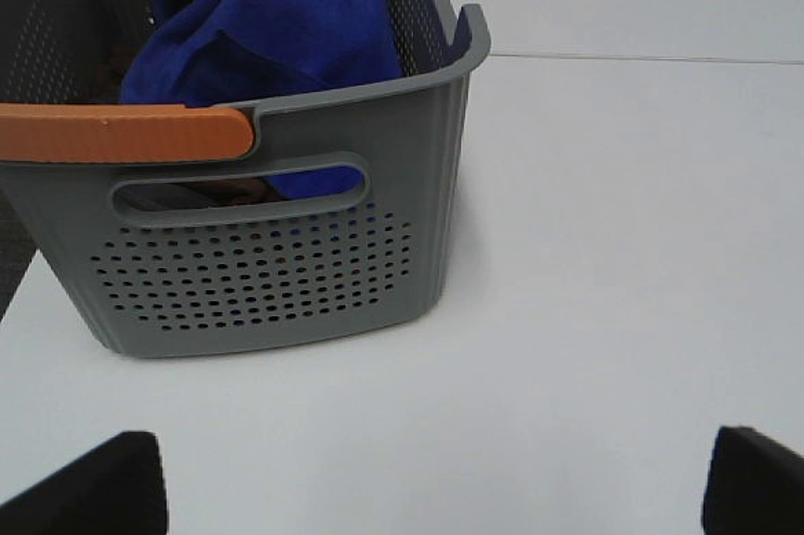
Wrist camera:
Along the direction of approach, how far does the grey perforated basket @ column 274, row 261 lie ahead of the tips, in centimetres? That'd be 26.2 cm.
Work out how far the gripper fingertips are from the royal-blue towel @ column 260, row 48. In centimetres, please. I'd put it at 40.7 cm.
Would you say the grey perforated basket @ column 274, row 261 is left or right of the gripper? From what I can see, left.
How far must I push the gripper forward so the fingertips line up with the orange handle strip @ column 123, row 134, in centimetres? Looks like 19.9 cm.
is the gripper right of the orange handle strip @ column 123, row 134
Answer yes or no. yes
